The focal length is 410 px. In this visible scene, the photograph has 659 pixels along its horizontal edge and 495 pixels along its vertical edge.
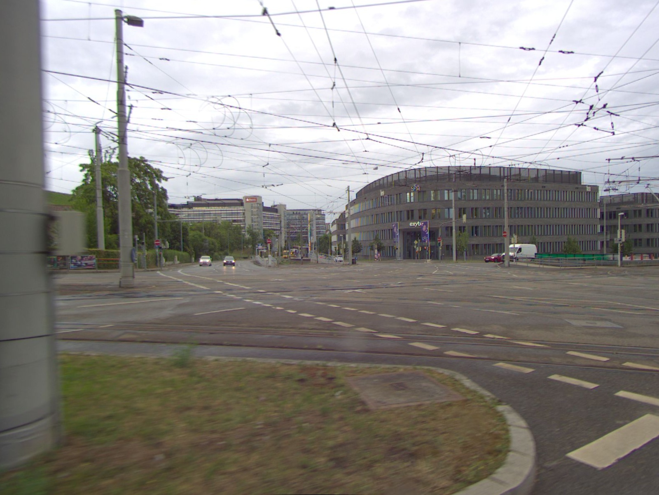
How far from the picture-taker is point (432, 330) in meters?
7.53

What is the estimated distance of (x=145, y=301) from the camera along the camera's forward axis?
11.1 metres

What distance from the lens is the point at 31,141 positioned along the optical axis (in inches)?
103

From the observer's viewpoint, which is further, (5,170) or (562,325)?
(562,325)

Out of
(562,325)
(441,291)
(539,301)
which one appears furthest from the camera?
(441,291)

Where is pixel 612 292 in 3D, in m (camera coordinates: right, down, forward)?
(10.12, 1.56, 14.79)

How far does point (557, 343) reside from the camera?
22.1 ft

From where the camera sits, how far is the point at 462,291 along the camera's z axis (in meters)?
14.3

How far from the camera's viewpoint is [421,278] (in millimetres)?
20281

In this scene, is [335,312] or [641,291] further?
[641,291]

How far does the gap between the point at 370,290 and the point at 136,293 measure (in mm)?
7849

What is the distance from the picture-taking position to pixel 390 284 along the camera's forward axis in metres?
17.1

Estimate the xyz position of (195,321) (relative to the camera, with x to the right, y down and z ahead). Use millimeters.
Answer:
(-2713, 1433, 8089)

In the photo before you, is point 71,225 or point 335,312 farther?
point 335,312

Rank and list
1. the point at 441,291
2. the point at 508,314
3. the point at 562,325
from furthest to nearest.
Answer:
the point at 441,291 → the point at 508,314 → the point at 562,325

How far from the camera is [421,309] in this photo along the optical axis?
10.1 meters

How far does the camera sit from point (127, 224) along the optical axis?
15942mm

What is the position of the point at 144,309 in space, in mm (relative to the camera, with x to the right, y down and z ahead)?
(-4414, 1429, 9527)

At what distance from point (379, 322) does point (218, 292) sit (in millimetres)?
7111

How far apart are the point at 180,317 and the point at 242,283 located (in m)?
8.54

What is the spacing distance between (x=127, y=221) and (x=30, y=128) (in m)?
14.7

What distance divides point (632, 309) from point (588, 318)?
292cm

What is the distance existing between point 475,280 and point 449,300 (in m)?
7.83
